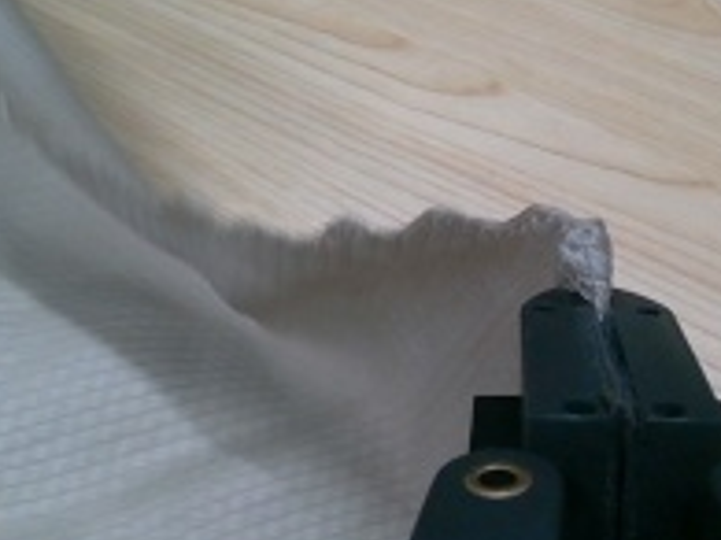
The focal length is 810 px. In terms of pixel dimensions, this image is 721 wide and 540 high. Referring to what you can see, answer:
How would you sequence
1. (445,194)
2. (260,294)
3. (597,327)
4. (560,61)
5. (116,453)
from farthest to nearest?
(560,61) → (445,194) → (260,294) → (116,453) → (597,327)

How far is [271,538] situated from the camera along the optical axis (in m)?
0.14

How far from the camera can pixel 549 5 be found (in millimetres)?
247

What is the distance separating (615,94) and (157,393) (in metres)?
0.14

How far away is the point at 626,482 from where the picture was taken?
0.07 meters

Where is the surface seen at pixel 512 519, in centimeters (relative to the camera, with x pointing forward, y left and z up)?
(6.4, -1.2, -2.1)

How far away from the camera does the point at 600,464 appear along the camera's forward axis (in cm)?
7.4

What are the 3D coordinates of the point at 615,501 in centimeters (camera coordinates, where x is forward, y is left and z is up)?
(7.6, -2.5, -2.3)

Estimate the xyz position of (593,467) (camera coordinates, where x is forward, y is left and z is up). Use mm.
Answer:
(74, -22, -19)

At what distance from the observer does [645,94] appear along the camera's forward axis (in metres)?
0.22

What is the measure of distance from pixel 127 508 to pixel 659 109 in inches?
6.48

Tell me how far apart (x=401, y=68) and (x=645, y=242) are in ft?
0.29

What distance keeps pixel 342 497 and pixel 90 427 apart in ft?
0.17

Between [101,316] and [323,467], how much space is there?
2.46 inches

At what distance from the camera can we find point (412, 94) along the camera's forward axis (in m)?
0.23

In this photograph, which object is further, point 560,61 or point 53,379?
point 560,61

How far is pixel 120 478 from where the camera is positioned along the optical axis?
15.6 centimetres

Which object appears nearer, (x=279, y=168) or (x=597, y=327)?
(x=597, y=327)

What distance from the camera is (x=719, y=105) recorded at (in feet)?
0.70

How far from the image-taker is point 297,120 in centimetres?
22.6

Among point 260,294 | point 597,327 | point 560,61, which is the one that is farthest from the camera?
point 560,61

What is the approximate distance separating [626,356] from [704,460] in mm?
17
